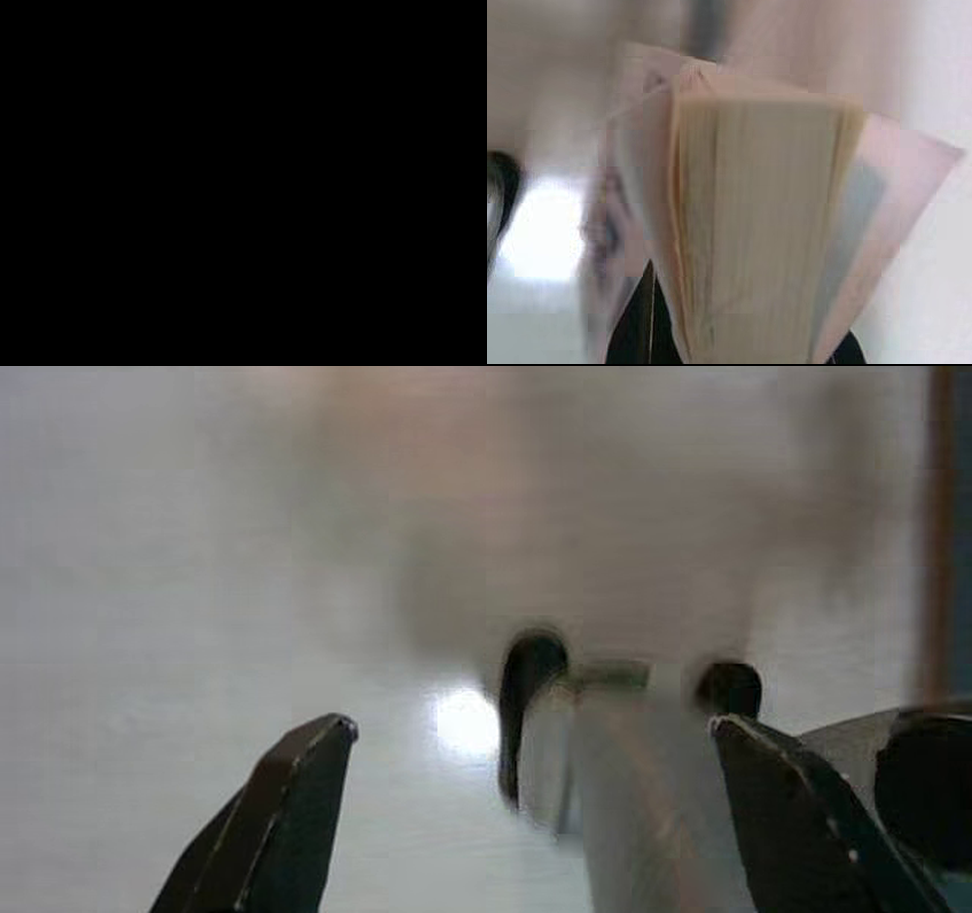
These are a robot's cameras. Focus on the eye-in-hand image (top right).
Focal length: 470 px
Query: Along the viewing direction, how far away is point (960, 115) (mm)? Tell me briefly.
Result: In camera coordinates, point (960, 115) has a depth of 184 millimetres.
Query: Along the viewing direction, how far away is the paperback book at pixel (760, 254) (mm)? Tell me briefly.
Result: In camera coordinates, the paperback book at pixel (760, 254) has a depth of 62 millimetres.
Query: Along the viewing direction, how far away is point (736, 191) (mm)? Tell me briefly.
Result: In camera coordinates, point (736, 191) has a depth of 61 millimetres.
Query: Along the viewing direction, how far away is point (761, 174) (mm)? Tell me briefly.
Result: In camera coordinates, point (761, 174) has a depth of 61 millimetres.
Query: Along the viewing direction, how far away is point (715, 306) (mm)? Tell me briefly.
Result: In camera coordinates, point (715, 306) has a depth of 62 millimetres.
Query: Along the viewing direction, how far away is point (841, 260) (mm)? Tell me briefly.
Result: In camera coordinates, point (841, 260) has a depth of 67 millimetres.
